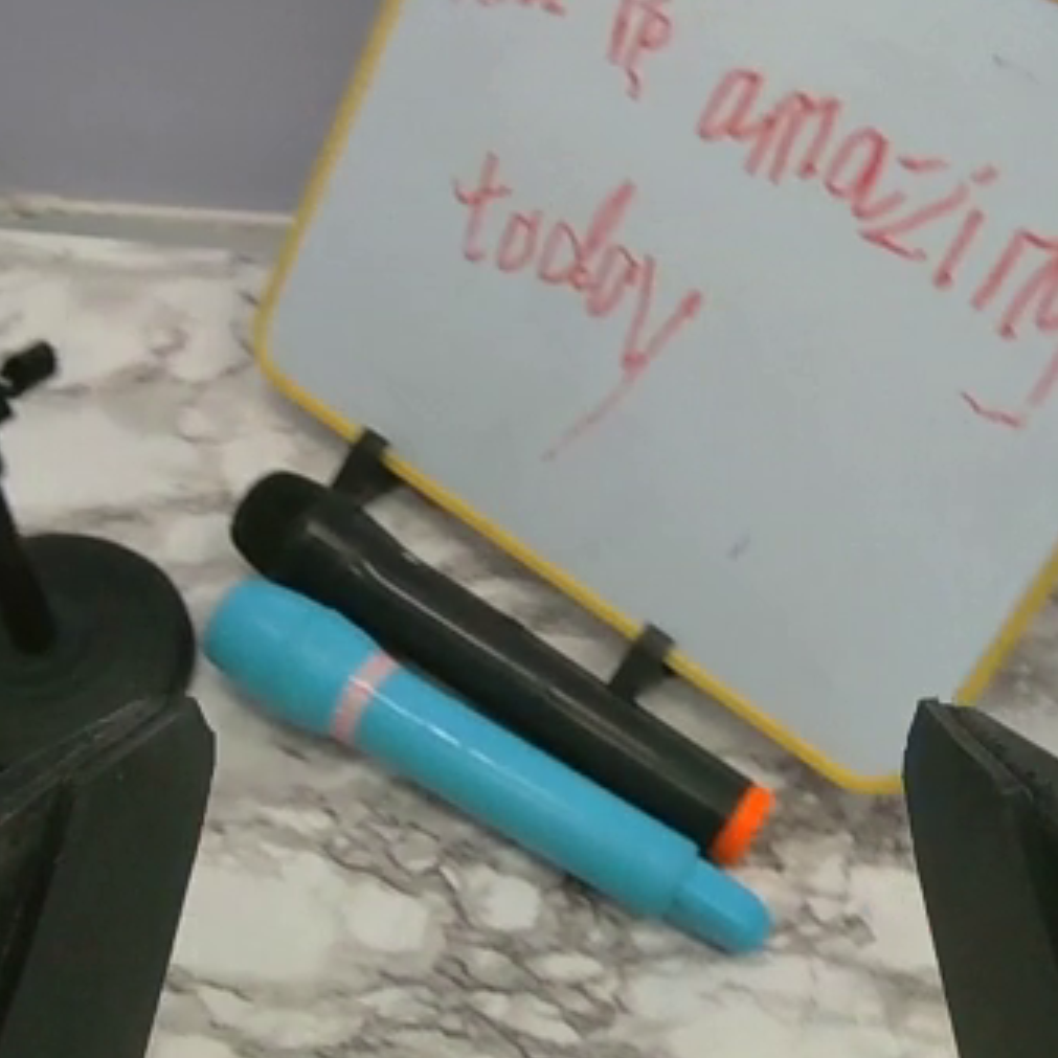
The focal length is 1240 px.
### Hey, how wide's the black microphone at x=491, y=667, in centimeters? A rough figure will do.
4 cm.

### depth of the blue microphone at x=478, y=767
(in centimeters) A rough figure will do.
45 cm.

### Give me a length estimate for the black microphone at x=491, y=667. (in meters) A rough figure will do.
0.24 m.

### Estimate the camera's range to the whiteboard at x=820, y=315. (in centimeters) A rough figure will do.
45 cm.

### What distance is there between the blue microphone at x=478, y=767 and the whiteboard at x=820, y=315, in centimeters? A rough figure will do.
21 cm.

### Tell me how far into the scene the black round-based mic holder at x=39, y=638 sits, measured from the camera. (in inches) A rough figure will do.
18 in.

